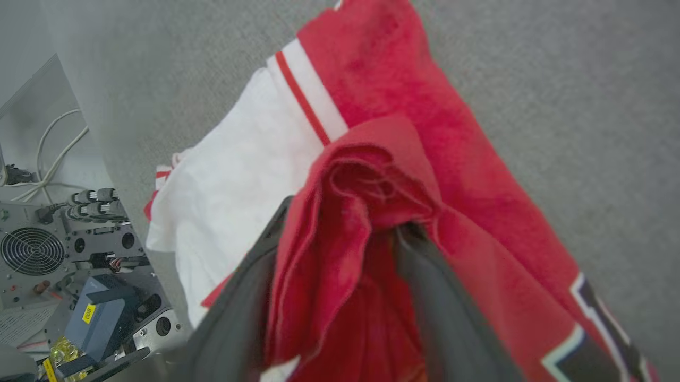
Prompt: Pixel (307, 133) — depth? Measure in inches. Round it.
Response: 5

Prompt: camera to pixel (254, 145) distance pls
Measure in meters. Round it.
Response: 0.15

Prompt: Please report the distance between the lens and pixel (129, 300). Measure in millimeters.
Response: 371

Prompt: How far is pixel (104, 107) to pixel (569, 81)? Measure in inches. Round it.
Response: 11

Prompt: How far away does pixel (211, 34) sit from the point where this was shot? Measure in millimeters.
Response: 164

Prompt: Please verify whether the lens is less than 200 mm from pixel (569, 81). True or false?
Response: True.

